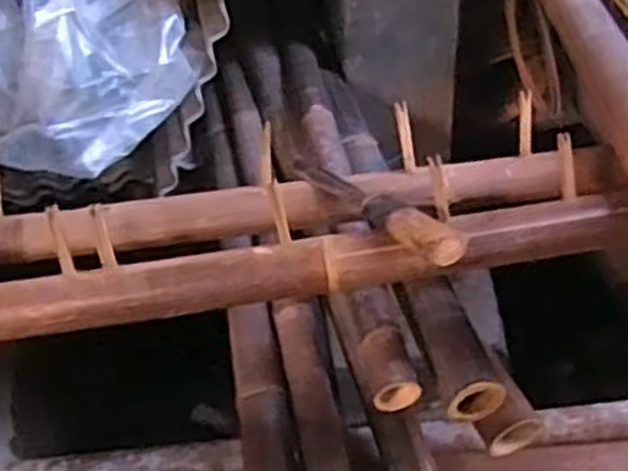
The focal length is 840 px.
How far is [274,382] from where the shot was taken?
1.231 meters

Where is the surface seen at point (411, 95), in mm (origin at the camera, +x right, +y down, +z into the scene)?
(173, -246, 1467)

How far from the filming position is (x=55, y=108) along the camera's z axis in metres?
1.185

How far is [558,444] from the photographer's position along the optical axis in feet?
4.255

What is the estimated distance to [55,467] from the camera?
135.3 centimetres

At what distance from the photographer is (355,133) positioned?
51.88 inches

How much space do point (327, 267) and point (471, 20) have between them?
910mm

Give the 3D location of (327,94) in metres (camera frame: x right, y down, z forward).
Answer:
(0.025, -0.232, 1.382)

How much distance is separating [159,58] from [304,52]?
1.069 ft

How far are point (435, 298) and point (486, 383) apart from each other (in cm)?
12.9

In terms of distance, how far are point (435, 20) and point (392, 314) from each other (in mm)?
566

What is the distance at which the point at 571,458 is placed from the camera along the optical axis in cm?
128.6

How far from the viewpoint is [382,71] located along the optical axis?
1442 mm

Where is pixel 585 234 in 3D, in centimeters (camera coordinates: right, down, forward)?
(28.5, -0.2, 86.3)

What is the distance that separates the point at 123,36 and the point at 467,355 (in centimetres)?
64.9

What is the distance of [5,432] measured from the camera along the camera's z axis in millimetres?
2103

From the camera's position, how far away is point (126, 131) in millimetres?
1237
